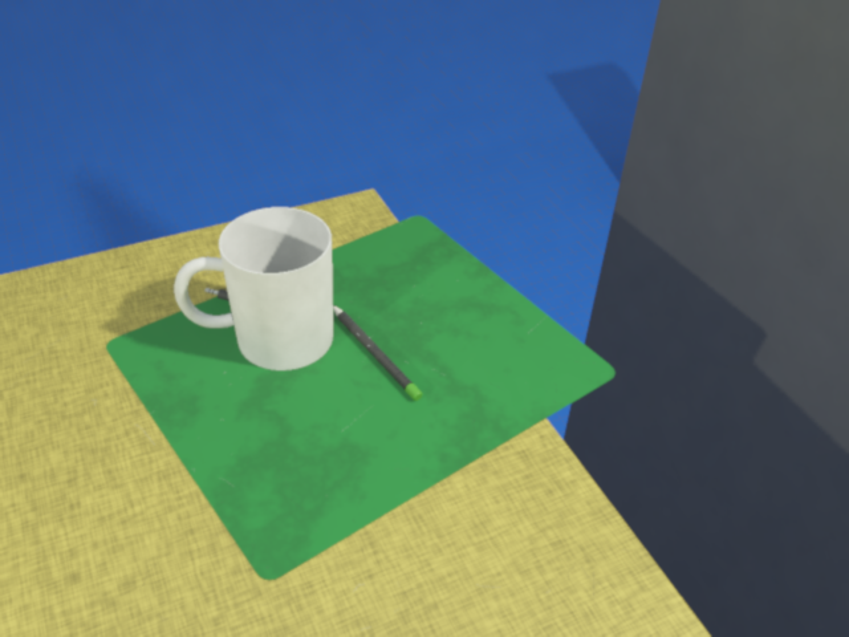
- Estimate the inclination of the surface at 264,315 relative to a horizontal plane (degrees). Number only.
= 88
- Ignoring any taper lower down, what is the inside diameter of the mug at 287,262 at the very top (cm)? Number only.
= 8.2
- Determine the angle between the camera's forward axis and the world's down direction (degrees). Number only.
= 48
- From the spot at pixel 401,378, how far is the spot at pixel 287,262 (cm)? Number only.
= 14.1
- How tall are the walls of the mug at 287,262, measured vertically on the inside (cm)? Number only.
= 9.9
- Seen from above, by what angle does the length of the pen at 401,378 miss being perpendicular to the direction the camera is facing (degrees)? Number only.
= 54
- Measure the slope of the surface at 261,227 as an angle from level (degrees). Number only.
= 89
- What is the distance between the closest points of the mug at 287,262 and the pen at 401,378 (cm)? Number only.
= 0.7
